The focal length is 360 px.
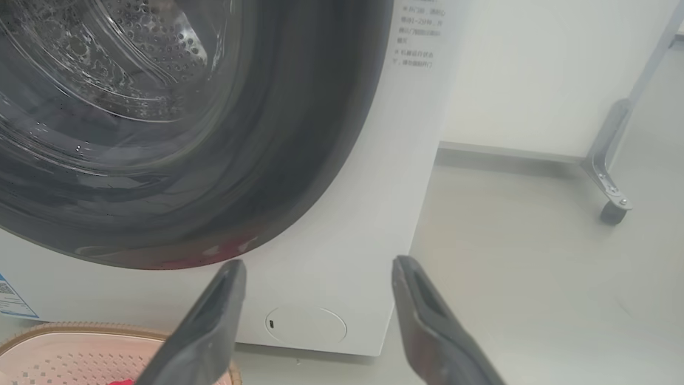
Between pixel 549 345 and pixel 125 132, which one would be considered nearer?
pixel 125 132

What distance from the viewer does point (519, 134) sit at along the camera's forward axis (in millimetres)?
927

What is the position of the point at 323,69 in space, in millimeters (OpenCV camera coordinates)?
(-12, -74, 231)

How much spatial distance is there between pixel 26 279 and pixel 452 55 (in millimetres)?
546

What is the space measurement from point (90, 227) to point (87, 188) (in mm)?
40

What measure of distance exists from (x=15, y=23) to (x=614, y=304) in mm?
883

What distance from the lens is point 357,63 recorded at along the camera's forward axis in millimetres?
224

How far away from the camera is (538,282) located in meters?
0.65

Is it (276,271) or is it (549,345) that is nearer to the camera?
(276,271)

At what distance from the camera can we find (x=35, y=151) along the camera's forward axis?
330mm

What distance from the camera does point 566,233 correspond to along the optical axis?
770 mm

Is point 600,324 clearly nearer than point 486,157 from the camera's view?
Yes

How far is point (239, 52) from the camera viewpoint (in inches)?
9.65

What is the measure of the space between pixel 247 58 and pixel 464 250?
1.942 ft

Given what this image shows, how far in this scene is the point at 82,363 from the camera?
15.49 inches

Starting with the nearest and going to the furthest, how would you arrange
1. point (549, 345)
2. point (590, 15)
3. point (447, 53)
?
point (447, 53) < point (549, 345) < point (590, 15)

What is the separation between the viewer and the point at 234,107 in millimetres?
263

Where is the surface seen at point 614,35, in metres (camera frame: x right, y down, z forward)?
(0.544, -0.313, 0.788)

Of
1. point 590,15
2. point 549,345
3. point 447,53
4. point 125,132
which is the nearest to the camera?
point 447,53

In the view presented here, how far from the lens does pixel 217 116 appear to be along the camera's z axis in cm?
27.4

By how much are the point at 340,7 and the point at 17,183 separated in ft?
1.16

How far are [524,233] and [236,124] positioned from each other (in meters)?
0.68

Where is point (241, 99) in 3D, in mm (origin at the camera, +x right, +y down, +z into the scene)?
(-70, -64, 258)
